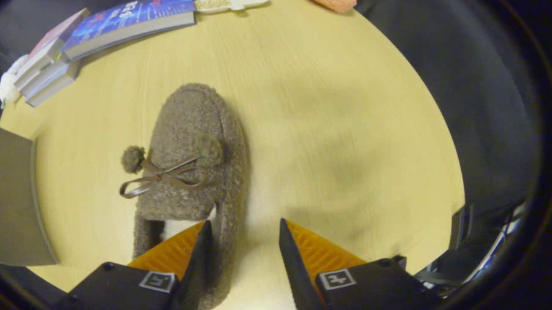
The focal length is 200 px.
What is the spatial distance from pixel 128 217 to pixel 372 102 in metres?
0.347

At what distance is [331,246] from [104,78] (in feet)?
1.264

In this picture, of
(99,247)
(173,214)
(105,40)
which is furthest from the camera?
(105,40)

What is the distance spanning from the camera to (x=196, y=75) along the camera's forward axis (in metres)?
0.230

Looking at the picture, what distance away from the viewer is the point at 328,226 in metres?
0.195

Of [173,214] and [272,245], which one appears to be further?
[272,245]

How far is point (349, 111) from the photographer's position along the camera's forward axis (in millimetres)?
240

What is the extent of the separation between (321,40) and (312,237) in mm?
327

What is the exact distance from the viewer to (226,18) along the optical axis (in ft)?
0.913

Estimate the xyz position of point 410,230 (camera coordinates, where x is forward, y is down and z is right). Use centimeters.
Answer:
(20.8, 11.6, 18.6)

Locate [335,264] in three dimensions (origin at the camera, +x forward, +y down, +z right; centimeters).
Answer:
(8.7, 6.4, 3.3)

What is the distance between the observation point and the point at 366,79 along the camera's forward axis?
10.35 inches

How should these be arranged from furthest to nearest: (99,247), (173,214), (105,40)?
(105,40)
(99,247)
(173,214)

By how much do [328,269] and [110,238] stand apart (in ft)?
0.744

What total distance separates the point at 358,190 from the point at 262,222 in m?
0.112

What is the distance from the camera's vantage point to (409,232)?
0.207 m

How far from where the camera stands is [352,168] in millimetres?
218

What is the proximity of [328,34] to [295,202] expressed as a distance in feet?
1.056

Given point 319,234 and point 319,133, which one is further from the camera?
point 319,133

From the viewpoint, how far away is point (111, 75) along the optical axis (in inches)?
8.50

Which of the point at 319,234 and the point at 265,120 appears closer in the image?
the point at 319,234

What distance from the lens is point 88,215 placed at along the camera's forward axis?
0.152 meters

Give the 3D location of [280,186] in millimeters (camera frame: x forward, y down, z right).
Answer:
(201, 36, 5)
